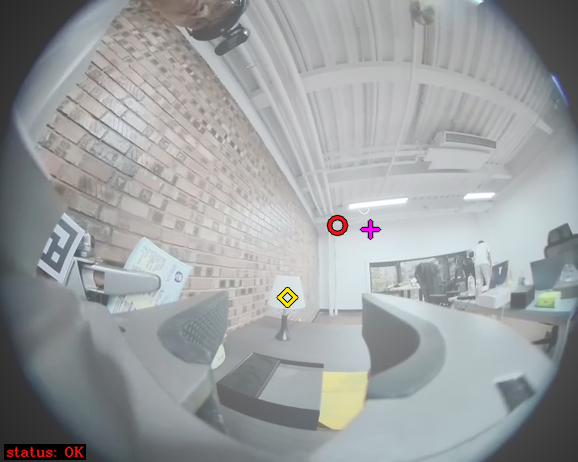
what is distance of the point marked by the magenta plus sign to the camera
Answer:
3.63 m
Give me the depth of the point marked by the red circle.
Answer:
3.70 m
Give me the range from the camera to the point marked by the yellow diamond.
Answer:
0.66 m
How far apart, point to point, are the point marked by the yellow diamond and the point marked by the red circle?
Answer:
3.35 m
